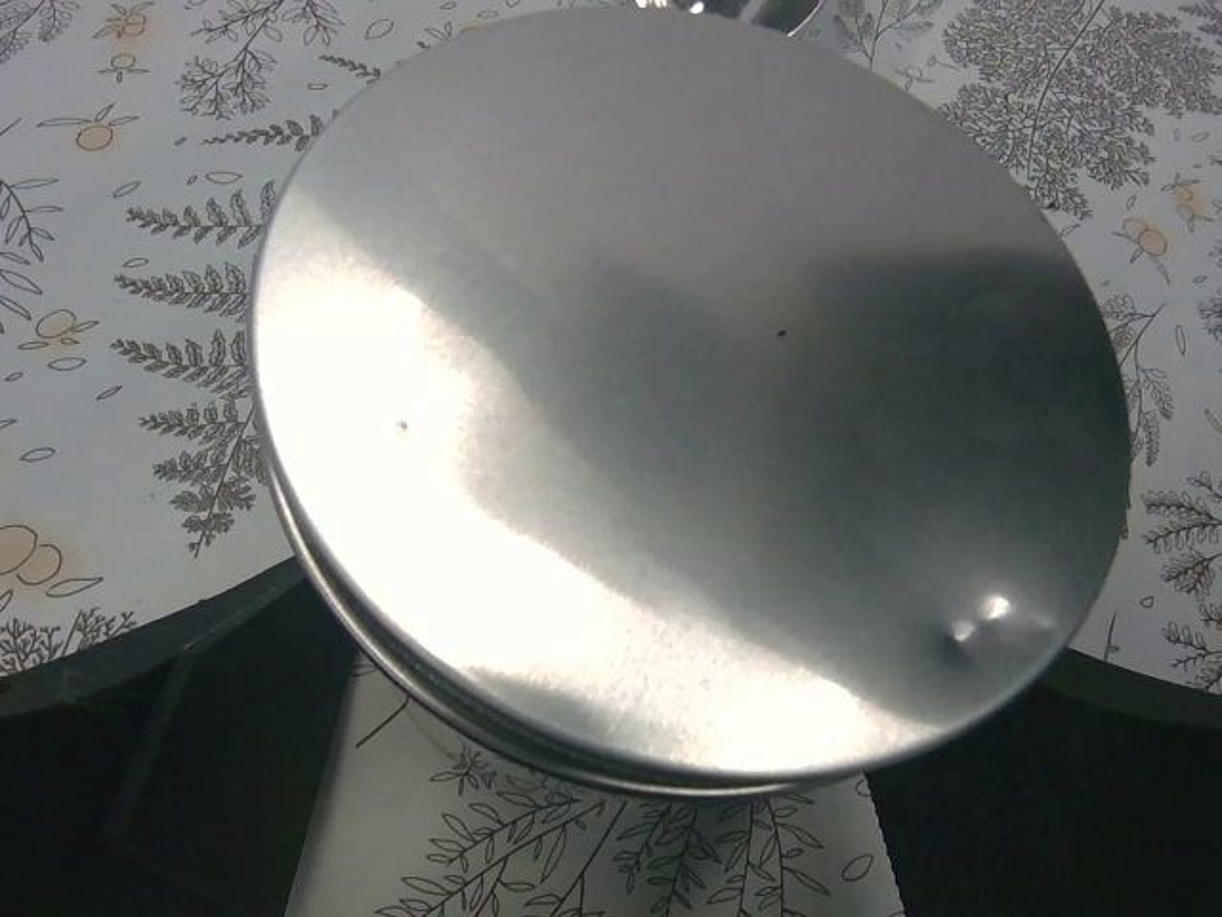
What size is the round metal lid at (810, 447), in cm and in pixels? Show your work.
True size ≈ 8.3 cm
Opposite edges: (269, 231), (1106, 566)
Size in the image = √((1106 - 269)² + (566 - 231)²) = 902 px
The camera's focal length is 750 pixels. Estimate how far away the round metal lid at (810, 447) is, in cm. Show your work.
Depth = focal length · true size / size in the image = 750 · 8.3 / 902 = 6.9 cm
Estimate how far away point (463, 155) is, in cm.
7.4
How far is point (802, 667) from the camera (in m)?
0.061
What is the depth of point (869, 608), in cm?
6.4
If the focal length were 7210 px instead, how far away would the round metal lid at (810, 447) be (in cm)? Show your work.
Depth = focal length · true size / size in the image = 7210 · 8.3 / 902 = 66.3 cm
